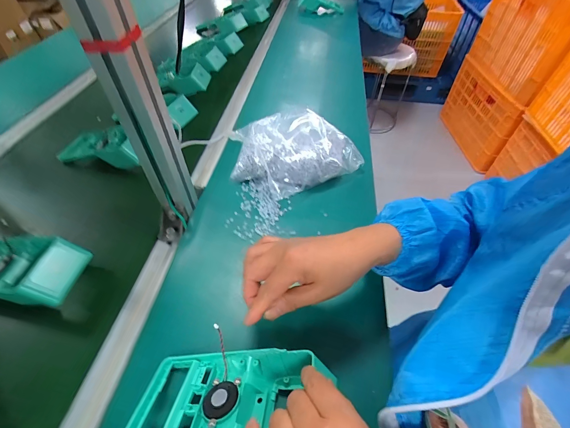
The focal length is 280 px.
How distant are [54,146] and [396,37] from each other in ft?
5.23

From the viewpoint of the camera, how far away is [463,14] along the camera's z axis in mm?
1737

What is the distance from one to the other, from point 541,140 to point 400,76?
109.0cm

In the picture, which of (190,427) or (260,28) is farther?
(260,28)

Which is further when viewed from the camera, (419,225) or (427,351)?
(419,225)

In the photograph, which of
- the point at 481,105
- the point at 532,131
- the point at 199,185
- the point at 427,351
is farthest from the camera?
the point at 481,105

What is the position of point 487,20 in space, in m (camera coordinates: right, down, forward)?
(1.067, -1.020, 1.480)

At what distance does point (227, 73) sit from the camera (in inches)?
32.88

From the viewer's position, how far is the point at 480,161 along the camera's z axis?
1577 mm

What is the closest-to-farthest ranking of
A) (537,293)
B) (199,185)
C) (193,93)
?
(537,293) → (199,185) → (193,93)

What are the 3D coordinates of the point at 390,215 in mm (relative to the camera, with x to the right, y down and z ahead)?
(127, 1, 338)

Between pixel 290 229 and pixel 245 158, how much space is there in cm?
16.0

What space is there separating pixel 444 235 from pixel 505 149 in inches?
57.00

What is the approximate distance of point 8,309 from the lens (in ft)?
1.19

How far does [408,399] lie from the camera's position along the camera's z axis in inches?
8.01

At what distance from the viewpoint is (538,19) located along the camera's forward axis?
3.941 ft

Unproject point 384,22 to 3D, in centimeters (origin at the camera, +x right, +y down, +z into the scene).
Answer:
(49.9, -96.1, 141.7)

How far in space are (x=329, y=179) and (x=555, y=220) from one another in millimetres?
329

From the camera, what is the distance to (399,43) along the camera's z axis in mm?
1520

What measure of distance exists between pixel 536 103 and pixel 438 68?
3.249 feet

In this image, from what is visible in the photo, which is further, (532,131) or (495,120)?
(495,120)

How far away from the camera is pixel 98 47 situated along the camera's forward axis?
10.30 inches

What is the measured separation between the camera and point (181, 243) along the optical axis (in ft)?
1.41
